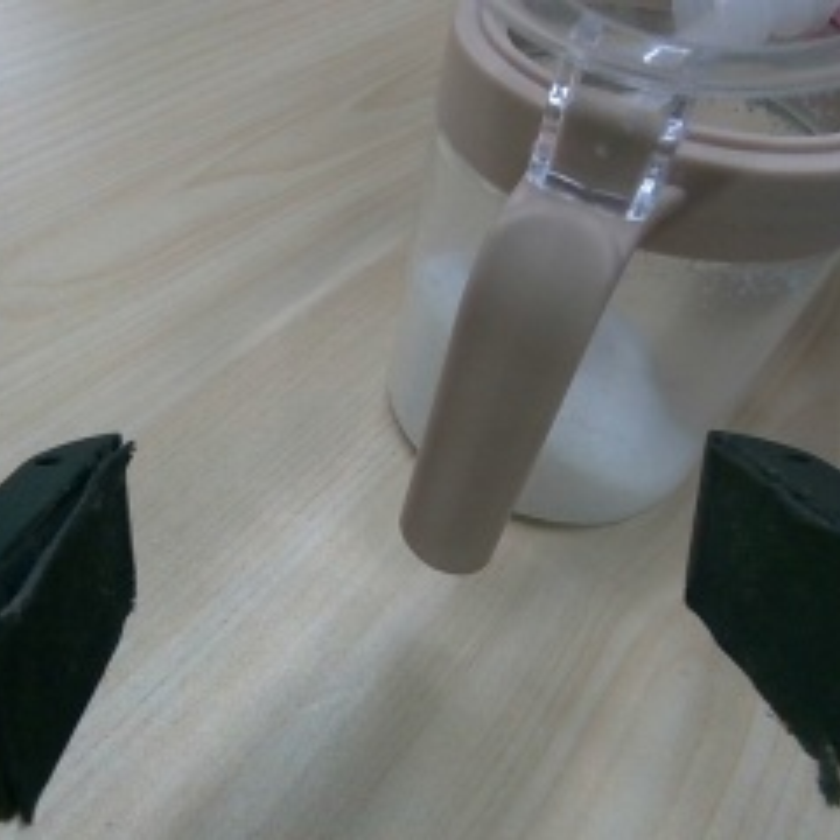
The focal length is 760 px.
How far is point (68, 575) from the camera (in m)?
0.08
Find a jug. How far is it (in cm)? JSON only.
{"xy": [677, 145], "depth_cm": 9.6}
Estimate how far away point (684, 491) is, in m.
0.18
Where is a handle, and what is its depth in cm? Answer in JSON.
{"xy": [558, 250], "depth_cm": 9.5}
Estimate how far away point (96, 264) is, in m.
0.22
